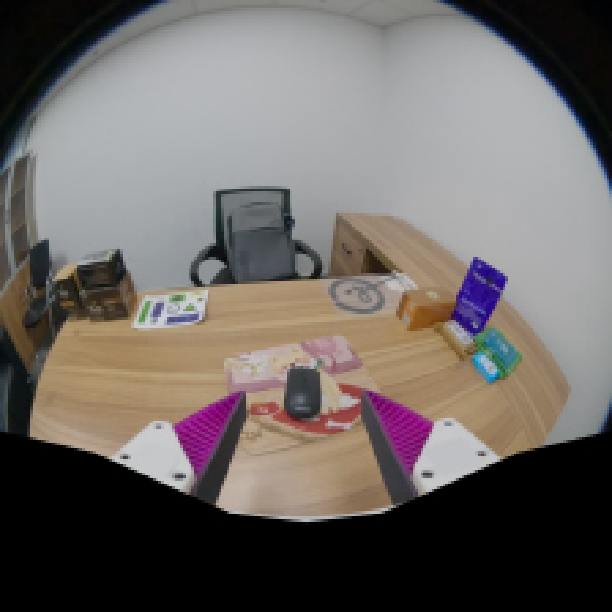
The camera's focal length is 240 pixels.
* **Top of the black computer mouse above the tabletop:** 3.5 cm
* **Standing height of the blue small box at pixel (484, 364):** 2.6 cm
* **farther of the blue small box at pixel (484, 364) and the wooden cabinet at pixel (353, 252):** the wooden cabinet
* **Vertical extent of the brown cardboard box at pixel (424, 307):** 7.9 cm
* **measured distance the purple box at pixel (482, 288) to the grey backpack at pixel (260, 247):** 96.1 cm
